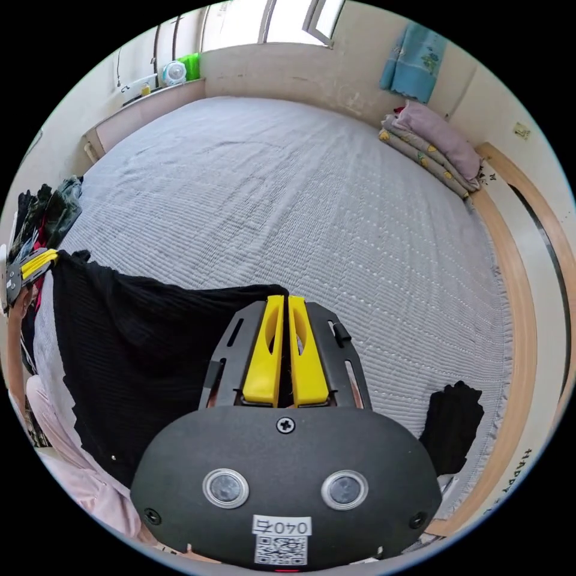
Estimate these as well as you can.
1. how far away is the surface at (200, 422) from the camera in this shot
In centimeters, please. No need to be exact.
4 centimeters
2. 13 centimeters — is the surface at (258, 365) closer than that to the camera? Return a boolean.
true
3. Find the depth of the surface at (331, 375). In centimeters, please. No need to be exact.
7 centimeters
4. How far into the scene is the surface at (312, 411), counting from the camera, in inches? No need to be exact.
2 inches
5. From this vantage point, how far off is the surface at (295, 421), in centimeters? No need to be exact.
4 centimeters
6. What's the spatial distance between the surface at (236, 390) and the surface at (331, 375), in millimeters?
40 millimeters
